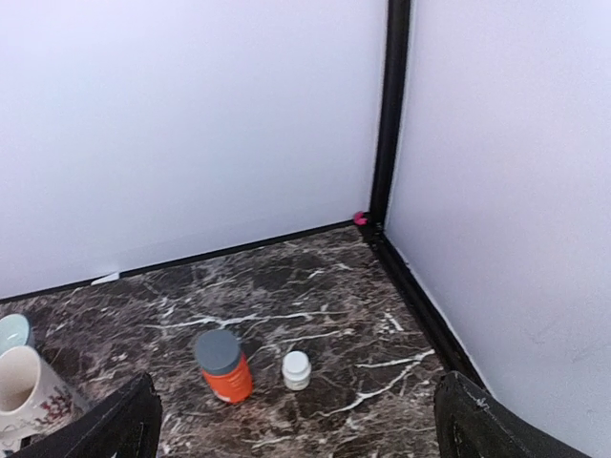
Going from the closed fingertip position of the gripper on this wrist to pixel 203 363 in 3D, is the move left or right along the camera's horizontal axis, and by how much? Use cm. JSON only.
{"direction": "left", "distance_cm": 9.9}

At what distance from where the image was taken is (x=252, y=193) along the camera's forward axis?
0.565m

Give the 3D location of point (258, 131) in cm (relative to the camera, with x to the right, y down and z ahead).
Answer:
(-6.0, -15.5, 49.7)

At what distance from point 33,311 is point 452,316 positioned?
2.534 feet

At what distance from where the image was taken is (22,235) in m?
0.457

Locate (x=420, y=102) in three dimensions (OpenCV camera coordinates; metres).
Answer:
(0.195, -0.201, 0.466)

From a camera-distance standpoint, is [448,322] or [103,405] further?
[448,322]

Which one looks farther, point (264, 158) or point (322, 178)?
point (322, 178)

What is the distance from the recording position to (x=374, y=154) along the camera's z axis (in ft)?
1.940

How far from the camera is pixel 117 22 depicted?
0.327 m

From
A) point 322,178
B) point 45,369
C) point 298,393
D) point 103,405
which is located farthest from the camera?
point 322,178

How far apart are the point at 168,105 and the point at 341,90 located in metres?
0.269

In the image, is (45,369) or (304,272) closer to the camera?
(45,369)

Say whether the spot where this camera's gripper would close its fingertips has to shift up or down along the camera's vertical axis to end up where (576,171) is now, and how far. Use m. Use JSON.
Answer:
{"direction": "up", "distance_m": 0.109}

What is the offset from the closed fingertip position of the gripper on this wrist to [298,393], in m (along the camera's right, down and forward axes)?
(0.002, 0.162, 0.298)

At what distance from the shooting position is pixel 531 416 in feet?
1.033

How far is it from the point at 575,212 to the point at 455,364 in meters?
0.280

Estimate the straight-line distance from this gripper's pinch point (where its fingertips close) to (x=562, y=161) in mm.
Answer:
333

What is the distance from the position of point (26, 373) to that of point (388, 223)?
68.5 cm

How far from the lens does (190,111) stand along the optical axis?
44.3 cm

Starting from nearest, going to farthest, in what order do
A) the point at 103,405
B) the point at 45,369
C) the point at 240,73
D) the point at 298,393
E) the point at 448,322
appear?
the point at 103,405 < the point at 45,369 < the point at 298,393 < the point at 240,73 < the point at 448,322

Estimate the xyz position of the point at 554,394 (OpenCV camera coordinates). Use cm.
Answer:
(31.8, 20.3, 28.1)

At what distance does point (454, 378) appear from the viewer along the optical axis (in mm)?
85

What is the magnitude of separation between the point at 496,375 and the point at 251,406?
0.355m

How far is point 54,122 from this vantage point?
14.78 inches

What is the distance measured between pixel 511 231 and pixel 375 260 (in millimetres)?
259

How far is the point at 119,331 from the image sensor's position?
46.2 cm
